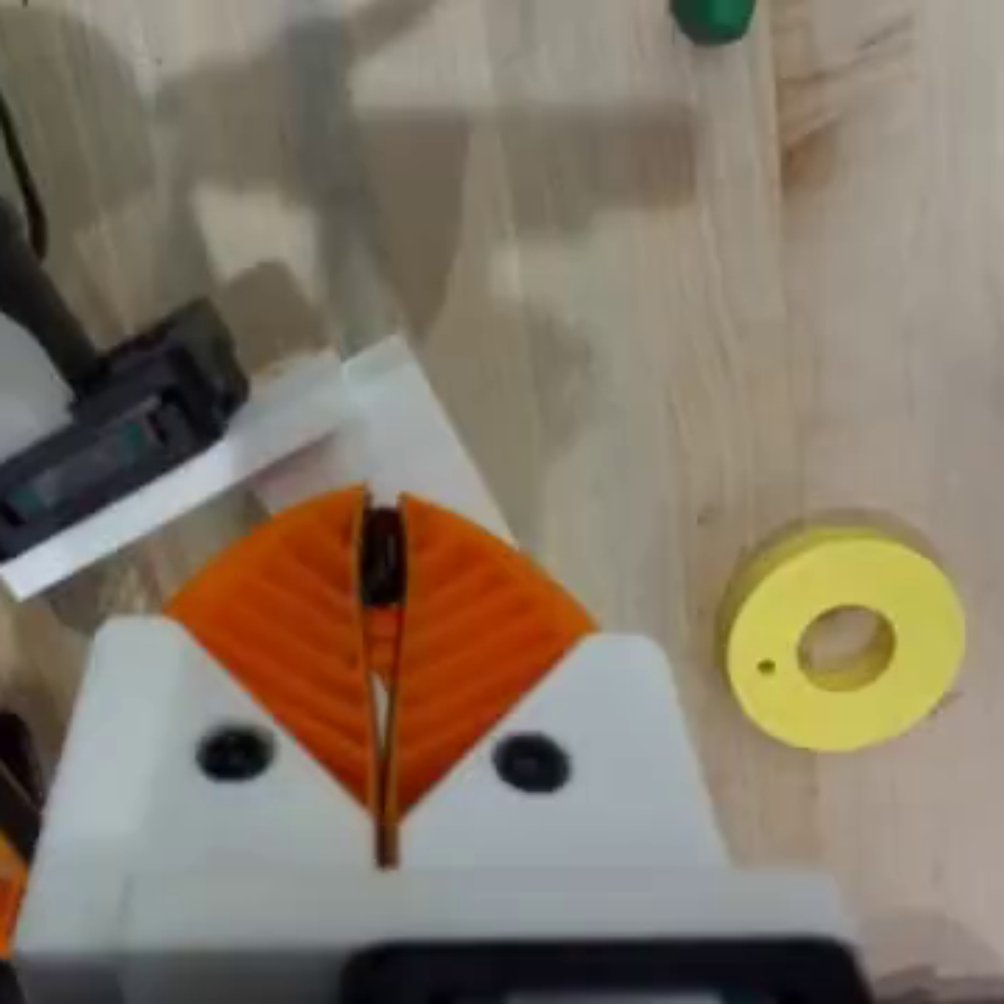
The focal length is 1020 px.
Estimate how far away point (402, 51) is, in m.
0.34
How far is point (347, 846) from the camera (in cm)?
10.5
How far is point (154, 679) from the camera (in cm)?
12.8
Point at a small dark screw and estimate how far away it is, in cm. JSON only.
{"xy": [528, 754], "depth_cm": 12.0}
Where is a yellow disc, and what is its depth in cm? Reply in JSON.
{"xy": [846, 706], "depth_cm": 39.1}
